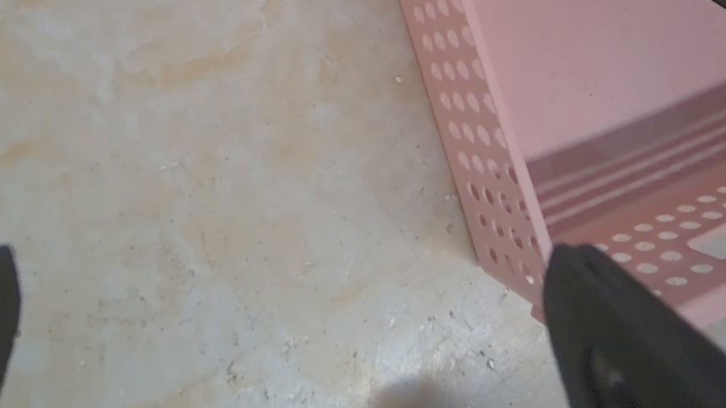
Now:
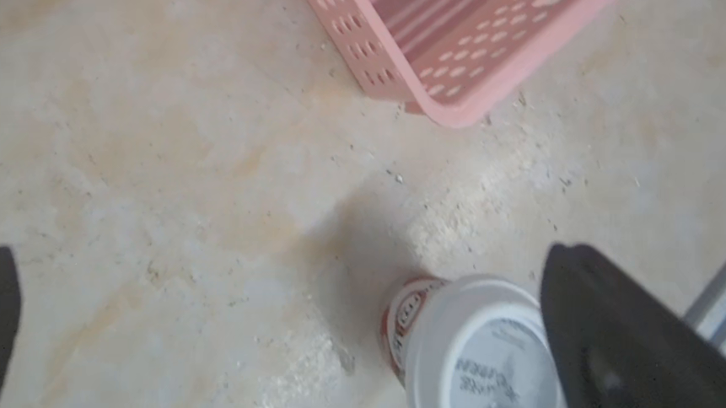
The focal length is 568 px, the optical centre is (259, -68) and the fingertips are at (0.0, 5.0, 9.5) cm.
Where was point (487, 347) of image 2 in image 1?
out of view
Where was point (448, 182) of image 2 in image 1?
[537, 386]
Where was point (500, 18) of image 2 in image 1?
[643, 239]
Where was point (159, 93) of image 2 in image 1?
[280, 193]
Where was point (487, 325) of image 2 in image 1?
out of view
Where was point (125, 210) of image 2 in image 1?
[221, 301]
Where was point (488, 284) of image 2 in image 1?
out of view
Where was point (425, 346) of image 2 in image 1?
out of view
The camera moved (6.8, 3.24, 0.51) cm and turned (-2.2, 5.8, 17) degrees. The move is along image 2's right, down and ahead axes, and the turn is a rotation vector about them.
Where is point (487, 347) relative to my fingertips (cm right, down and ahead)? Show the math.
Match in image 1: out of view, so can't triangulate
Estimated depth ≈ 22.7 cm
Right of the camera ≈ 9.1 cm
Down from the camera ≈ 15.5 cm
Offset = (right, down, depth) − fingertips = (9.1, 15.5, 22.7) − (0.0, 5.0, 9.5) = (9.1, 10.5, 13.2) cm
Between the fingers? no
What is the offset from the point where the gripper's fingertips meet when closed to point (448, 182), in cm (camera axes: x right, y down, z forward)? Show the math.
Match in image 1: (537, 386)
Lens distortion: small
Corrected for the turn = (537, 386) rotated by (2.2, -5.8, -17) degrees = (570, 245)
Parallax in x = 570 − 448 = 122 px
Pixels from centre = 570 − 259 = 311 px
Depth = (focal length × move right − pixels from centre × move ahead) ÷ parallax = (568 × 6.8 − 311 × 0.51) ÷ 122 = (3862.4 − 158.61) ÷ 122 = 3703.79 ÷ 122 = 30.4 cm
Right of the camera ≈ 10.0 cm
Down from the camera ≈ 12.4 cm
Offset = (right, down, depth) − fingertips = (10.0, 12.4, 30.4) − (0.0, 5.0, 9.5) = (10.0, 7.4, 20.9) cm
Between the fingers? no
